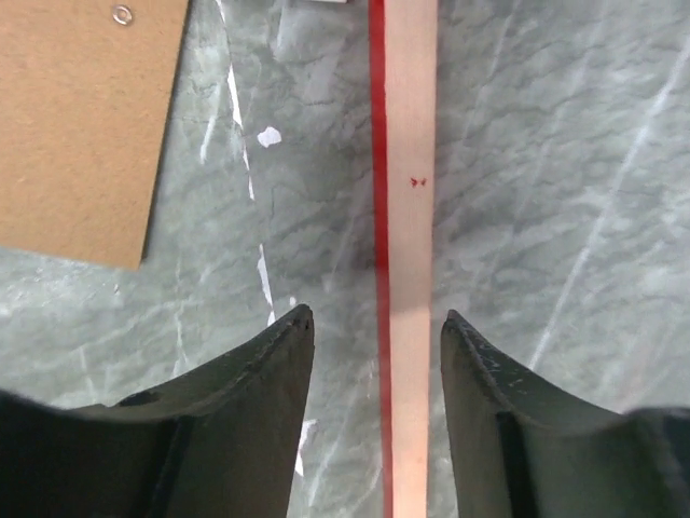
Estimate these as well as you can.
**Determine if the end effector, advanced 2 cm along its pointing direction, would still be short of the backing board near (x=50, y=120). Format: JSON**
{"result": true}

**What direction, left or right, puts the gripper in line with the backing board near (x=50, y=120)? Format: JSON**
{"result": "left"}

